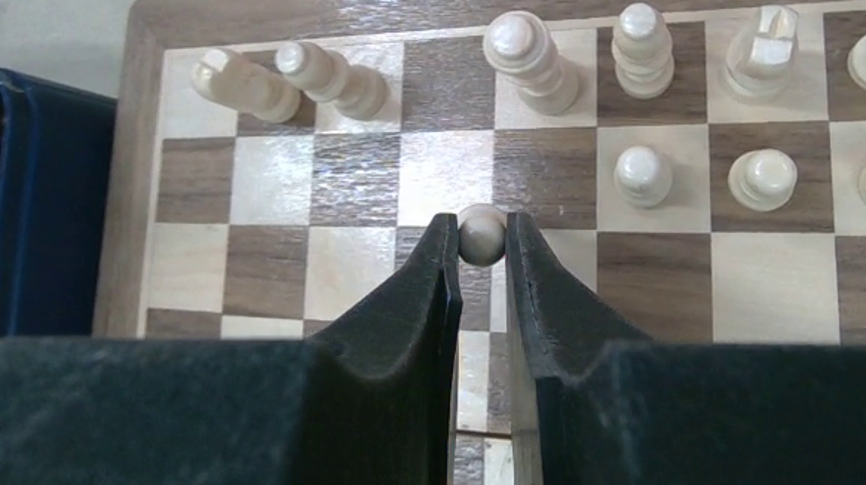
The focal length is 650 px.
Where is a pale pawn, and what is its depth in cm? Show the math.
Pixel: (235, 83)
Opposite edges: (235, 108), (257, 64)
Size in pixels = sqrt((257 - 235)^2 + (108 - 64)^2) = 49 px
Actual size ≈ 1.5 cm
Depth = focal length * actual size / size in pixels = 650 * 1.5 / 49 = 19.9 cm
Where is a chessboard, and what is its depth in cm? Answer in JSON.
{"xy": [271, 214], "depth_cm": 21.2}
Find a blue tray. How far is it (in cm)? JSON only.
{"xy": [8, 229], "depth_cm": 20.2}
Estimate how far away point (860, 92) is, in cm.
16.8
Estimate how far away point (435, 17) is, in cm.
20.5
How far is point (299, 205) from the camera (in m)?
0.21
